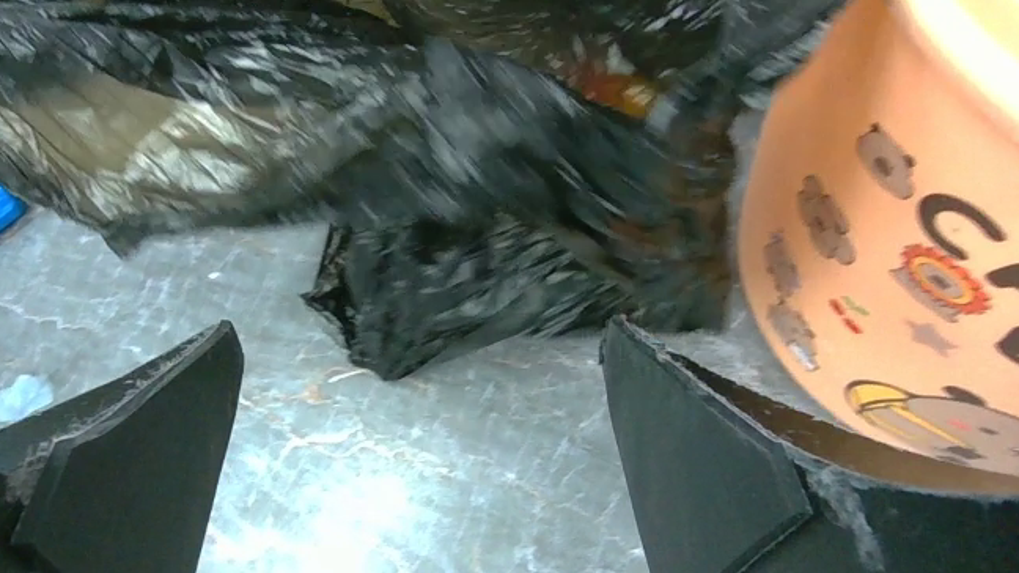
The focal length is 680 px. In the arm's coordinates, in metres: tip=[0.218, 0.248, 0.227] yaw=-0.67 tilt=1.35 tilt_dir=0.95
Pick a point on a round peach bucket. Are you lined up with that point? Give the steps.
Round peach bucket: pixel (919, 246)
Spot straight below the gripper: (520, 482)
Offset right in the image ≈ 0.128 m
Offset up in the image ≈ 0.034 m
Image right, in the arm's axes = (cos(yaw), sin(yaw)) = (cos(-0.67), sin(-0.67)) = (0.784, -0.621)
Image up, in the arm's axes = (-sin(yaw), cos(yaw)) = (0.621, 0.784)
Move = offset right × image right + offset up × image up = 0.128 × (0.784, -0.621) + 0.034 × (0.621, 0.784) = (0.121, -0.053) m
Goal = tip + move = (0.218, 0.248) + (0.121, -0.053) = (0.339, 0.195) m
Distance to move = √(0.121² + (-0.053)²) = 0.132 m
Lined up (within 0.02 m)? 0.132 ≥ 0.02, so no
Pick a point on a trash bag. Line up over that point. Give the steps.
Trash bag: pixel (335, 52)
Spot straight below the gripper: (520, 482)
Offset right in the image ≈ -0.027 m
Offset up in the image ≈ 0.092 m
Image right, in the arm's axes = (cos(yaw), sin(yaw)) = (cos(-0.67), sin(-0.67)) = (0.784, -0.621)
Image up, in the arm's axes = (-sin(yaw), cos(yaw)) = (0.621, 0.784)
Move = offset right × image right + offset up × image up = -0.027 × (0.784, -0.621) + 0.092 × (0.621, 0.784) = (0.036, 0.089) m
Goal = tip + move = (0.218, 0.248) + (0.036, 0.089) = (0.254, 0.337) m
Distance to move = √(0.036² + 0.089²) = 0.096 m
Lined up already (within 0.02 m)? 0.096 ≥ 0.02, so no
